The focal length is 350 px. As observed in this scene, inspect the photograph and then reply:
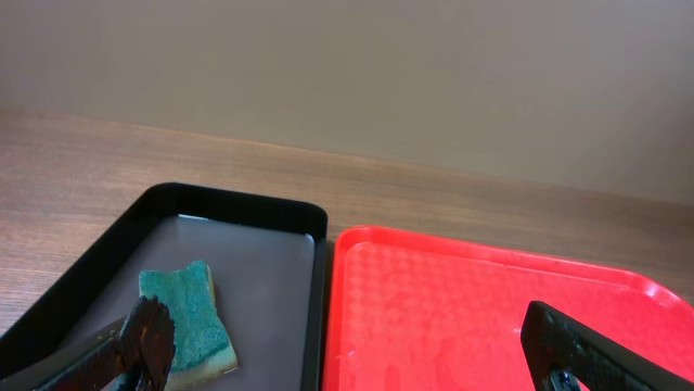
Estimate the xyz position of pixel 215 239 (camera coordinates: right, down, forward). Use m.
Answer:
(-0.136, 0.044, 0.359)

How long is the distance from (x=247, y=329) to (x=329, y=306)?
72mm

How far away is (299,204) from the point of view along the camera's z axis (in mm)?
376

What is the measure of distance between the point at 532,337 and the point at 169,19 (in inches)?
22.73

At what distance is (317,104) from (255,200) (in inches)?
10.18

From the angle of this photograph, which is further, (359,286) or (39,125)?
(39,125)

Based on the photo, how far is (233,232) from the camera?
0.373 metres

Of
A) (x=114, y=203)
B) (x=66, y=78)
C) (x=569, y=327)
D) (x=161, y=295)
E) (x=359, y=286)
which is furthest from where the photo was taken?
(x=66, y=78)

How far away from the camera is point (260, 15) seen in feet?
1.642

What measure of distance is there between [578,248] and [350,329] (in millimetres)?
384

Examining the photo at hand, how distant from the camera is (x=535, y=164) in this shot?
0.668 m

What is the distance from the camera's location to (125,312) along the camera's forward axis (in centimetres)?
27.0

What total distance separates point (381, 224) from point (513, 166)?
36.0 cm

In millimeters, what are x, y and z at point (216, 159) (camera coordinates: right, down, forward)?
(-193, -54, 515)

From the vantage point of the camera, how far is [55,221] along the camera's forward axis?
1.127 feet

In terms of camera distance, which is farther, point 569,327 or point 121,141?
point 121,141

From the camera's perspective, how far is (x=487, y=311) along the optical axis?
348 mm

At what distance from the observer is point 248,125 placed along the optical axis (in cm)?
58.3

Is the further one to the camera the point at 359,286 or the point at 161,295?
the point at 359,286

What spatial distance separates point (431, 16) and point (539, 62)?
0.657 feet

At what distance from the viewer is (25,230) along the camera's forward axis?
32.5 cm

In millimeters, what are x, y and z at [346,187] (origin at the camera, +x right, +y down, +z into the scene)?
(-2, -13, 519)

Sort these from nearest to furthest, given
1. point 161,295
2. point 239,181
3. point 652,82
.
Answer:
point 161,295, point 239,181, point 652,82
